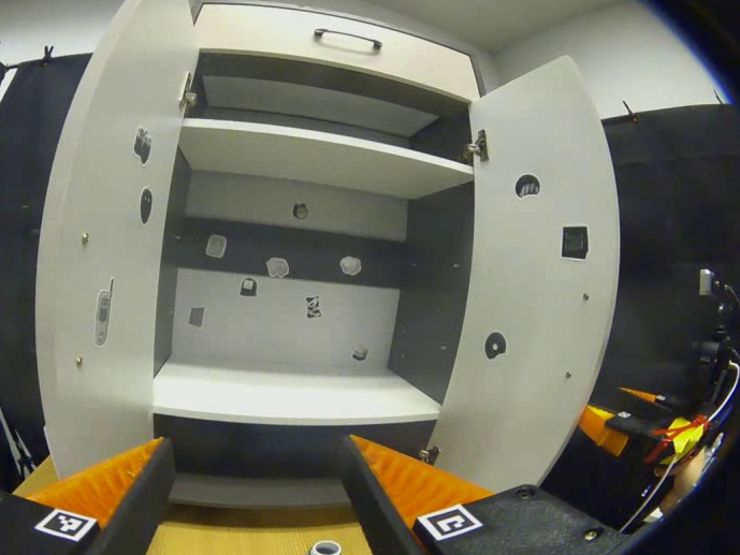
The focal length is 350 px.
The distance from the cabinet at column 317, row 155 to the point at column 285, row 384 is 45.3 centimetres.
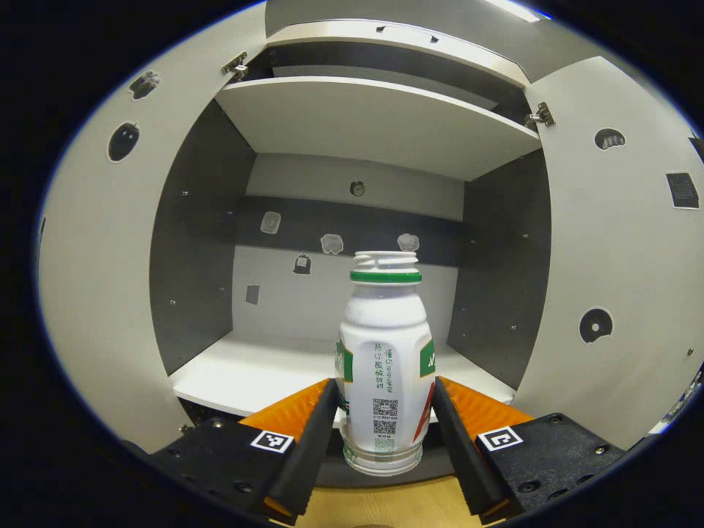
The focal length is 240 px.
The distance from the white drink bottle at column 384, row 367 to the point at column 421, row 151 is 42.4 centimetres.
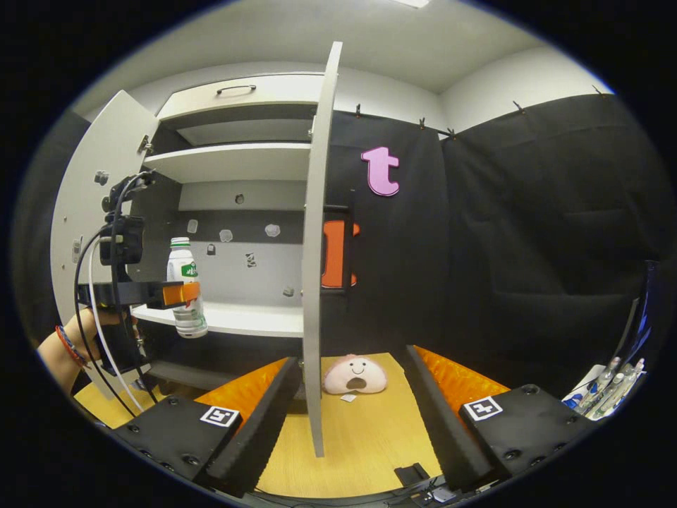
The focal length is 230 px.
The distance from the point at column 314, row 107 to the pink smiling coaster at column 355, row 375 is 93.0 centimetres.
